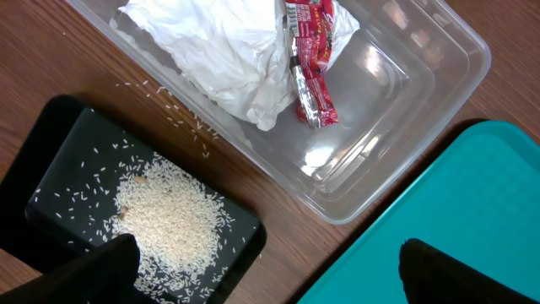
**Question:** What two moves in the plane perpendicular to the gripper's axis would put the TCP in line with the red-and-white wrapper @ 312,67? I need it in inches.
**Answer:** 1.6 in to the right and 1.1 in up

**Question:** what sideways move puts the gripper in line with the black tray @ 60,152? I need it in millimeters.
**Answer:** 249 mm to the left

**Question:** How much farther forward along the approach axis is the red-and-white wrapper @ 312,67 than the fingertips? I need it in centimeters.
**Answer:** 20.7 cm

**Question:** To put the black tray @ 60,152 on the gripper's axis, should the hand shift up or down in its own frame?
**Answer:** down

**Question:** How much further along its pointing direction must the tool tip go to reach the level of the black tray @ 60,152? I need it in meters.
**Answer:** 0.217 m

